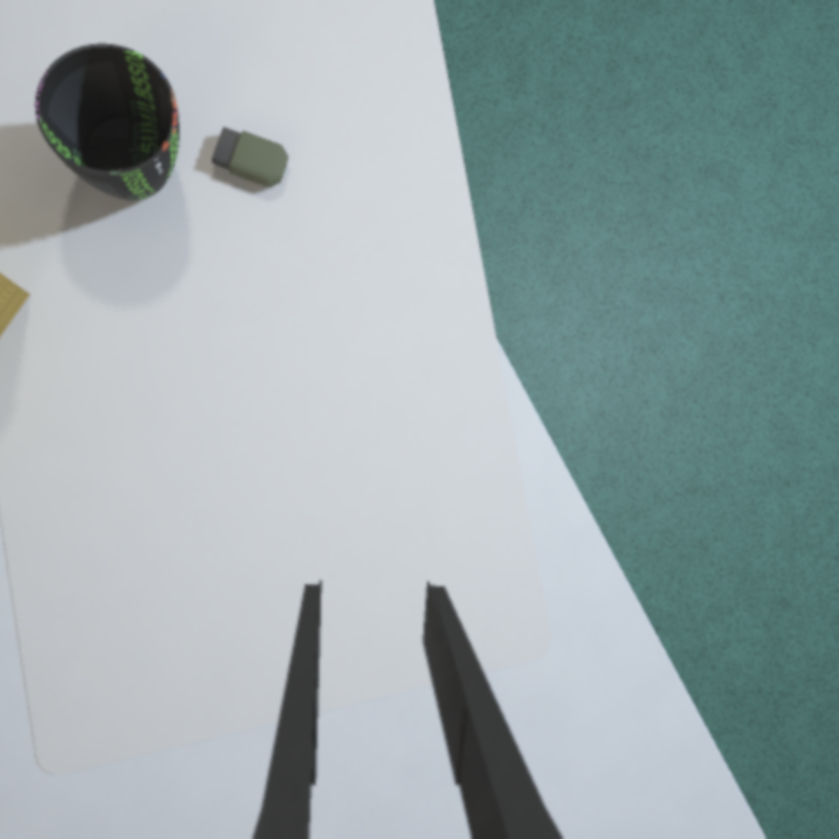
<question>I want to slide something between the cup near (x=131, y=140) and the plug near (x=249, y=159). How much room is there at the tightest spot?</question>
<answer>Approximately 0.8 inches.</answer>
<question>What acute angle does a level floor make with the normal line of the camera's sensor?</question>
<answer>Approximately 76 deg.</answer>
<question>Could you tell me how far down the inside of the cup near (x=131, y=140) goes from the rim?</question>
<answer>Approximately 1.9 inches.</answer>
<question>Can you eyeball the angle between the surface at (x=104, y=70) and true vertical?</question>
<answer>Approximately 7 deg.</answer>
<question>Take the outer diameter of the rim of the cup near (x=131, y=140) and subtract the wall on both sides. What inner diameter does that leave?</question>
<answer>Approximately 2.5 inches.</answer>
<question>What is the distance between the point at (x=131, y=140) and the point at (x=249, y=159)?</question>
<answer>Approximately 2.7 inches.</answer>
